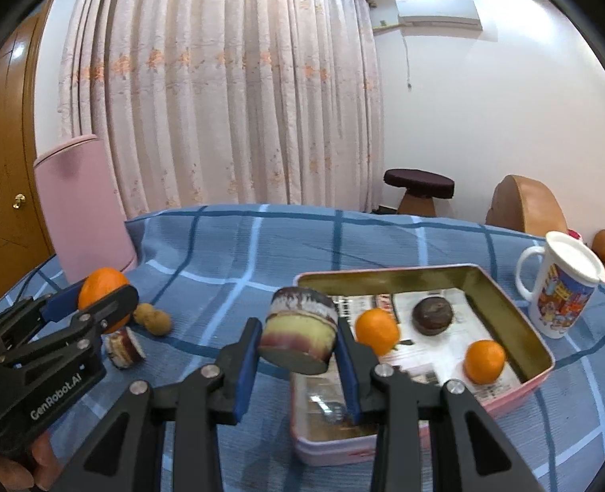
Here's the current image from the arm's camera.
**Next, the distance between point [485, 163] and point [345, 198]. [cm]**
144.7

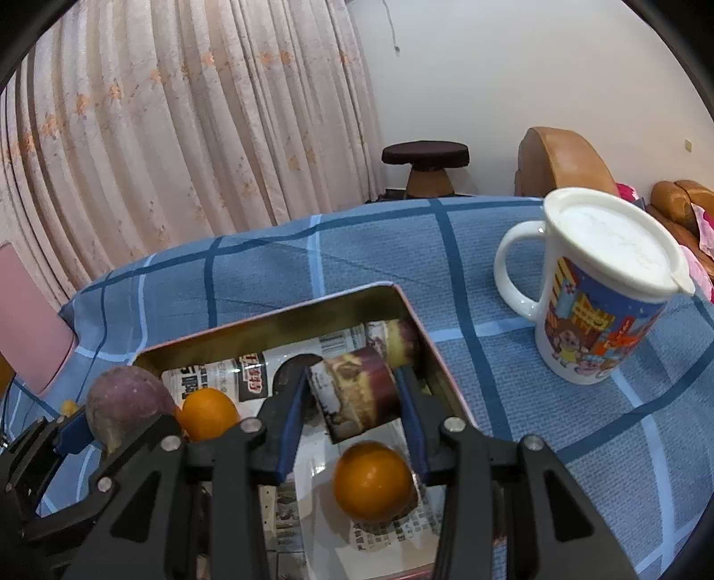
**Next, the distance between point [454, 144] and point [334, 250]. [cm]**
196.2

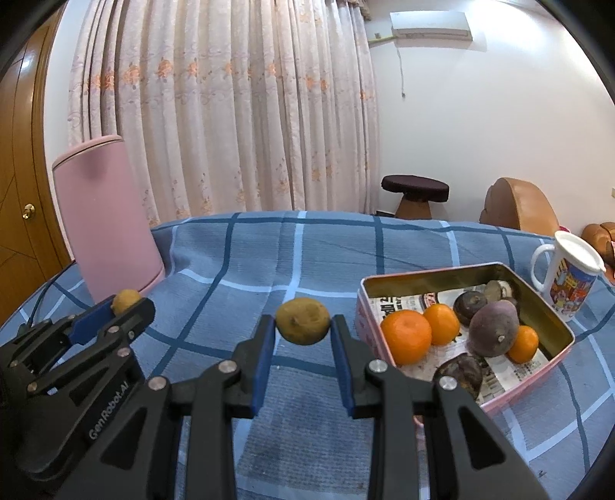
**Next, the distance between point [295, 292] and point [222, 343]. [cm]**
10.2

